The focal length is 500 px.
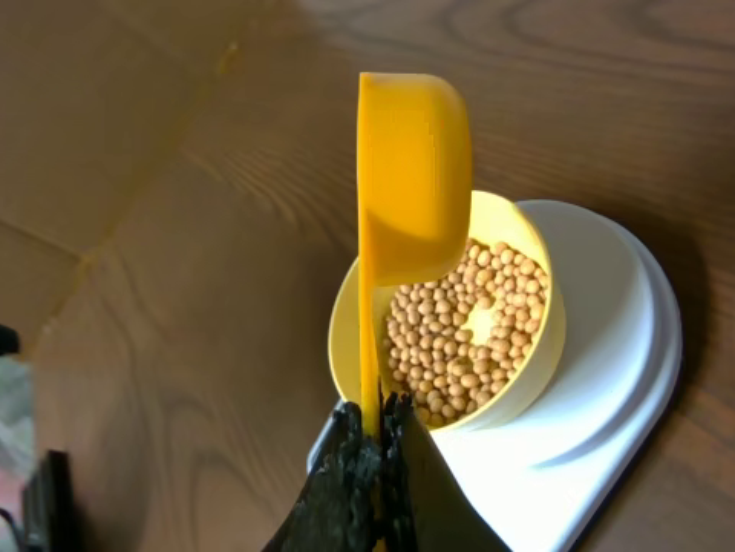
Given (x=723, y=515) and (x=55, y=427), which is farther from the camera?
(x=55, y=427)

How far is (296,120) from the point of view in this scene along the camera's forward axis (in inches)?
23.24

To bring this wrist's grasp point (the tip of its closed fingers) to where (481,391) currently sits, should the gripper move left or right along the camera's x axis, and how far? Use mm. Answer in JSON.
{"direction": "right", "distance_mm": 53}

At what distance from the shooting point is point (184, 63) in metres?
0.84

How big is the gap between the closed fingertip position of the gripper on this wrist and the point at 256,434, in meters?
0.32

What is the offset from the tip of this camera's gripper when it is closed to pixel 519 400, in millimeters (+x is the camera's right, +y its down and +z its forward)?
(61, 15, 102)

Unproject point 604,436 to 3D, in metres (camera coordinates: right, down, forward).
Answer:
(0.098, 0.067, 0.207)

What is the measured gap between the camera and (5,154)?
745mm

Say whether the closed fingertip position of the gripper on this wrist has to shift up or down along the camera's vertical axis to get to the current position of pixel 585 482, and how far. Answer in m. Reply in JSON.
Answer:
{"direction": "down", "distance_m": 0.052}

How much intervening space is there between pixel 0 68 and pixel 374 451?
0.88 metres

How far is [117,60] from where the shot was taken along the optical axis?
78.1 cm

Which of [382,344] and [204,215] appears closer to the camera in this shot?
[382,344]

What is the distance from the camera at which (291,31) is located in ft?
2.41

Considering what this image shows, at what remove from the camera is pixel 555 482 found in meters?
0.22

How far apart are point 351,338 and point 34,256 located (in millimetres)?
792

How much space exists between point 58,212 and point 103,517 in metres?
0.54

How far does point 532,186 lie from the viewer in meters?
0.32

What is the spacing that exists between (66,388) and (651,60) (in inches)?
30.07

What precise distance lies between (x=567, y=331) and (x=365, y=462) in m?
0.17

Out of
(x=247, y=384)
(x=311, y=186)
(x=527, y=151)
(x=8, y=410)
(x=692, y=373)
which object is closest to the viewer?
(x=692, y=373)

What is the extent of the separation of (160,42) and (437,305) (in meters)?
0.78

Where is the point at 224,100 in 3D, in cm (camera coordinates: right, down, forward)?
(-23.0, -28.1, 79.1)

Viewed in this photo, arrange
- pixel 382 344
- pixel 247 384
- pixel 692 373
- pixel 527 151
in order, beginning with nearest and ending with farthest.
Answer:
pixel 692 373, pixel 382 344, pixel 527 151, pixel 247 384

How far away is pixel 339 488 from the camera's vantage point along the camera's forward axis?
72 mm

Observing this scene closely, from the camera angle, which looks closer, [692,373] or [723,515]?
[723,515]

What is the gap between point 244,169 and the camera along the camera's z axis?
62.2cm

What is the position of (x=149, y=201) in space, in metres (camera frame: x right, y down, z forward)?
(-0.358, -0.122, 0.808)
